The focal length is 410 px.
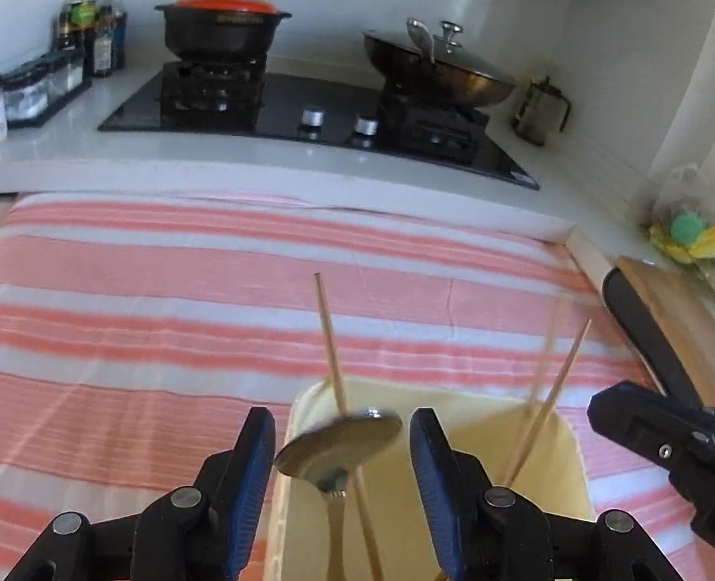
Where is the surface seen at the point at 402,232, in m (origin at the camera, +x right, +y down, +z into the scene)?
(0.062, -0.080, 0.553)

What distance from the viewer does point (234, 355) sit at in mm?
338

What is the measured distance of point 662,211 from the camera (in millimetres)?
683

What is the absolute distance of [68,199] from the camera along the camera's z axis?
43.7cm

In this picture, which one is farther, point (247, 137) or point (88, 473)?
point (247, 137)

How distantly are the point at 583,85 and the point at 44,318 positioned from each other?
1.180 meters

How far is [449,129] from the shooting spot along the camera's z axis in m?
0.744

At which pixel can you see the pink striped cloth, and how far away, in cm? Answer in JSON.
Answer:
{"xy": [109, 341], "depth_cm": 31.0}

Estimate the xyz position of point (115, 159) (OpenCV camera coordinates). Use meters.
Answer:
(-0.306, -0.173, 0.441)

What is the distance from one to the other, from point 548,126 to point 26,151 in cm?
115.6

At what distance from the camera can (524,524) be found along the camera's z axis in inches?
2.54

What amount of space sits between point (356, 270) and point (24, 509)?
15.88 inches

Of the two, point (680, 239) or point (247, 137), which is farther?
point (680, 239)

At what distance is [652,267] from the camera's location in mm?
565

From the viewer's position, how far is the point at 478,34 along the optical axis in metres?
0.909

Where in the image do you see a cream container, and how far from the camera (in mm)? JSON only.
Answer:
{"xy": [575, 461], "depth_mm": 193}

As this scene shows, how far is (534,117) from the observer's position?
3.227 feet

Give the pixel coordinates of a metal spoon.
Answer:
(338,451)

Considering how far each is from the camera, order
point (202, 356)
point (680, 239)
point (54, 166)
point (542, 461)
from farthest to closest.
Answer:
point (680, 239) > point (54, 166) > point (202, 356) > point (542, 461)

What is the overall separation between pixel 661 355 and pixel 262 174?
0.585 m
